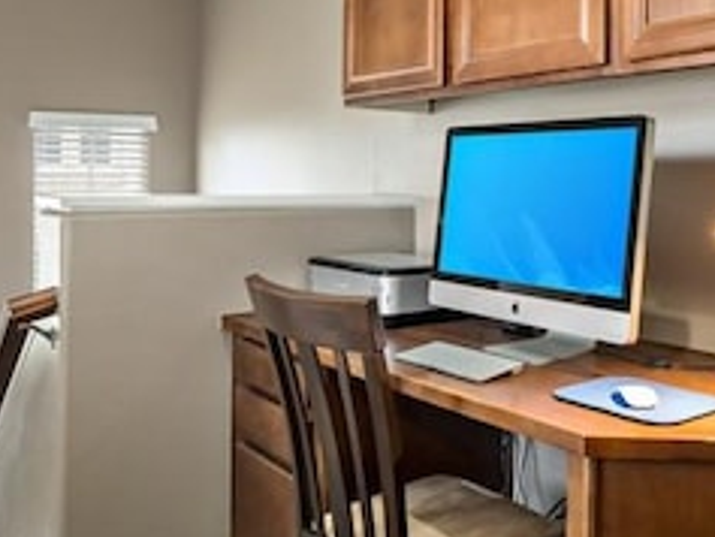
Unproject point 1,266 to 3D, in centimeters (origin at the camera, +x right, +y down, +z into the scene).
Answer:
(-166, -4, 454)

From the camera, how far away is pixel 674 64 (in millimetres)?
1583

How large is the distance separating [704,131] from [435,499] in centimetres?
105

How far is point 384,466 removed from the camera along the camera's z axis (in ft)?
5.23

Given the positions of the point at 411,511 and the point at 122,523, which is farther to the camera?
the point at 122,523

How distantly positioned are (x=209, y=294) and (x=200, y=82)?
2.73 metres

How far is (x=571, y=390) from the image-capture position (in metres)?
1.59

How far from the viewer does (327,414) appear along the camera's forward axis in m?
1.74

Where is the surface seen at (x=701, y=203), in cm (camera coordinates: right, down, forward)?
(83, -15, 193)

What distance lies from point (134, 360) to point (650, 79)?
1.58m

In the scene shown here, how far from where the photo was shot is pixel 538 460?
2.42 meters

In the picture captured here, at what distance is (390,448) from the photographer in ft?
5.23

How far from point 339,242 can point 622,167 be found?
4.17 ft

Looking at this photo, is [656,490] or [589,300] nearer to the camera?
[656,490]

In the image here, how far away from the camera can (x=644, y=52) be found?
5.31ft

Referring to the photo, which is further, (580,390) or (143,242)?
(143,242)

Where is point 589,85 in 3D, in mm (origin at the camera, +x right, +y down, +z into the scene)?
(638, -497, 2213)

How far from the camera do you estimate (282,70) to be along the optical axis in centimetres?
420

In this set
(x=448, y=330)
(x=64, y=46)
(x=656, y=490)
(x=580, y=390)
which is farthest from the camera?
(x=64, y=46)

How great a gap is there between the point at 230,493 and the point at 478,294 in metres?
1.08

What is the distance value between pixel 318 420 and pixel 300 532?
383mm

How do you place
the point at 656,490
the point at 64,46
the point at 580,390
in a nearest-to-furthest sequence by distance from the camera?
1. the point at 656,490
2. the point at 580,390
3. the point at 64,46

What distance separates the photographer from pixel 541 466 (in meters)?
2.42
